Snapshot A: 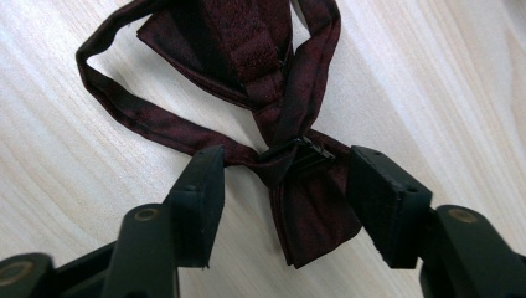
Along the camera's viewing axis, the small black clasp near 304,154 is 0.093 meters out.
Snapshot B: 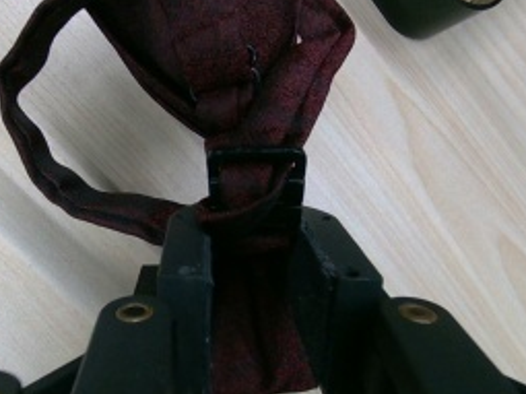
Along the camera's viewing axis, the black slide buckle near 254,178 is 0.091 meters out.
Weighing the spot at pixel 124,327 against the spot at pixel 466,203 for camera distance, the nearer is the spot at pixel 124,327.
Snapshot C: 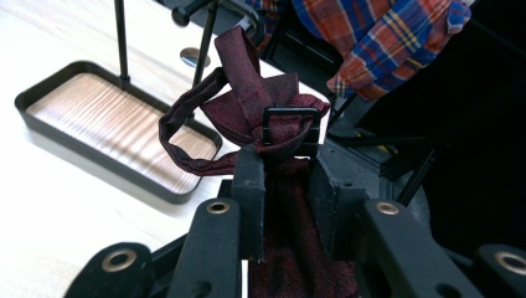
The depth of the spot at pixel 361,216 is 0.072 meters.
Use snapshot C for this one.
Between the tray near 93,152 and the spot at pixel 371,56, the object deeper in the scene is the spot at pixel 371,56.
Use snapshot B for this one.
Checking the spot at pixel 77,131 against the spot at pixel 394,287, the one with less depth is the spot at pixel 77,131.
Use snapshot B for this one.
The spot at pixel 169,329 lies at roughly 0.065 meters from the camera.
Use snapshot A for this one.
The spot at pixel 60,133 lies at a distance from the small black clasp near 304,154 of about 0.097 meters.
